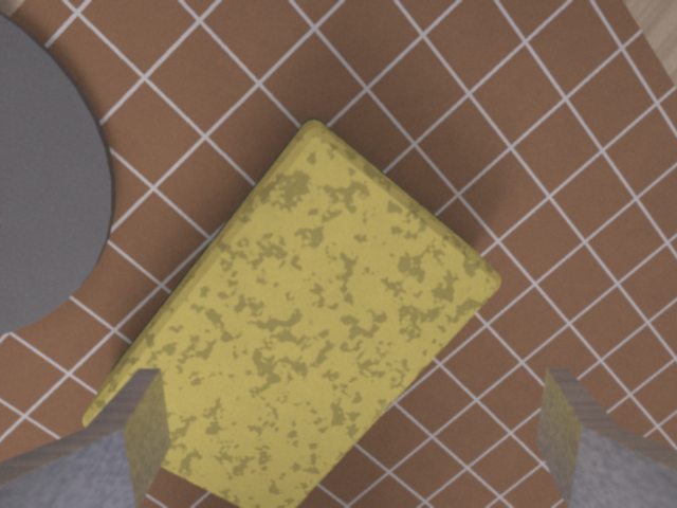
(1) Which sits in front relative to the camera, pixel [473, 334] or pixel [157, 164]?
Solution: pixel [157, 164]
(2) Checking: how far is the sponge near [302, 323] from my camera right now?
Solution: 15.0 cm
(3) Pixel [68, 395] closer than 45 cm to the lens? (yes/no)
Solution: yes
